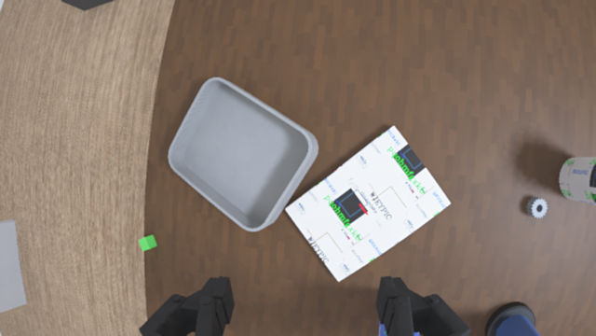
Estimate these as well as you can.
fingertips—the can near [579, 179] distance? My estimate: 411 millimeters.
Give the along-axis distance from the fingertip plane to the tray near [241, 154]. 348 millimeters more.
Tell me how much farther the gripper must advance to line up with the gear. 203 millimeters ahead.
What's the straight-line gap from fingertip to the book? My estimate: 295 millimeters.
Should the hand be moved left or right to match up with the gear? The answer is right.
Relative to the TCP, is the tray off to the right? no
